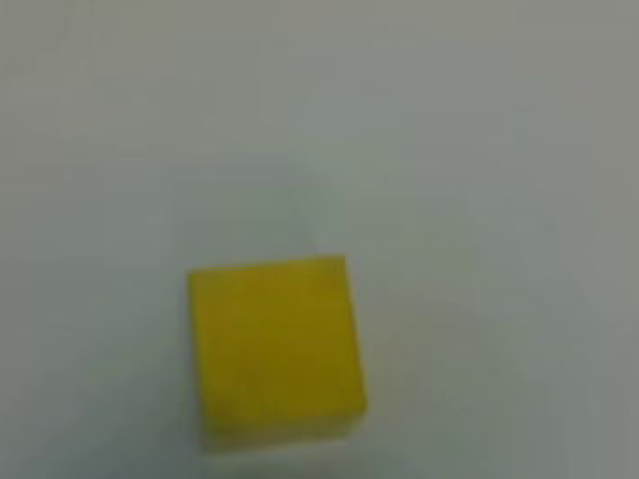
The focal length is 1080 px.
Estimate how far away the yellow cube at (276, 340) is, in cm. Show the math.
True size ≈ 4.7 cm
Edges: (268, 264), (288, 439)
Apparent size = sqrt((288 - 268)^2 + (439 - 264)^2) = 176 px
Depth = focal length * true size / apparent size = 1080 * 4.7 / 176 = 28.8 cm
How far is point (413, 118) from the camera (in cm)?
34.5
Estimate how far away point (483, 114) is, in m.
0.346
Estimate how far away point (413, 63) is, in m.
0.351
